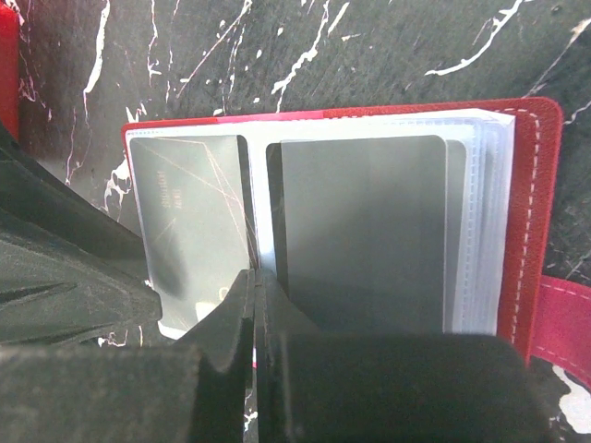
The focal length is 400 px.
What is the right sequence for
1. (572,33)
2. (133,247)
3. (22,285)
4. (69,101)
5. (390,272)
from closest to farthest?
(572,33)
(390,272)
(22,285)
(133,247)
(69,101)

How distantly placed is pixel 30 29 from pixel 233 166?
177 millimetres

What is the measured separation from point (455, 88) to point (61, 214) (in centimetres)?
15.3

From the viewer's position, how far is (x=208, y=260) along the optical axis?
0.154 m

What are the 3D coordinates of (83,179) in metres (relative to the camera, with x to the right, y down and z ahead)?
(-0.121, -0.024, 0.219)

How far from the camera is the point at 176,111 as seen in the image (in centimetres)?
16.1

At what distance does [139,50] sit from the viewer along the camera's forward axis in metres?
0.165

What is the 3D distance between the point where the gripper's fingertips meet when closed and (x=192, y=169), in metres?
0.046

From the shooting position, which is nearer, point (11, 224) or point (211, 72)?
point (11, 224)

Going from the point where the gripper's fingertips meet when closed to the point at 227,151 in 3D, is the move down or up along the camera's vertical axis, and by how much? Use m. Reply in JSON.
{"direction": "up", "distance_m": 0.044}

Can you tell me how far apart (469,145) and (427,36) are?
0.106 ft

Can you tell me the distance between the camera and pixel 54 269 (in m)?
0.132

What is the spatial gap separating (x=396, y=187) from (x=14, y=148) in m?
0.152

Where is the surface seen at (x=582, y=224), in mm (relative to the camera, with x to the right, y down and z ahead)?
(64, 1, 95)

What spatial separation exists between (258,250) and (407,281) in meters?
0.051

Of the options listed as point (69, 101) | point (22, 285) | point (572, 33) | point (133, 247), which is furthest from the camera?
point (69, 101)

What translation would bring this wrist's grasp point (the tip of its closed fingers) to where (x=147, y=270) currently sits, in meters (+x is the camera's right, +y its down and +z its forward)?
(-0.054, 0.002, 0.032)

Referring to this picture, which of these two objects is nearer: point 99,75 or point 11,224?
point 11,224

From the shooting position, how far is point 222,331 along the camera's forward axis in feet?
0.276

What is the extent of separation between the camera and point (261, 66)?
133 mm

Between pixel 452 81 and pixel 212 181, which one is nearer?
pixel 452 81

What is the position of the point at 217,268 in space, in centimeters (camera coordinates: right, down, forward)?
(-3.0, 1.8, 15.2)

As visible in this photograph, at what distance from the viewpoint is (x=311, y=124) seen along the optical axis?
4.40 inches

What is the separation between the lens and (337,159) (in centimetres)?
10.9

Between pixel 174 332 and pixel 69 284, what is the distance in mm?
56

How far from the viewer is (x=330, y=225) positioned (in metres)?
0.115

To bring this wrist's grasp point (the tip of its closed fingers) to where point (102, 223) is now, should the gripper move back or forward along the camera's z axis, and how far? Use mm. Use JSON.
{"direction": "forward", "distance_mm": 19}
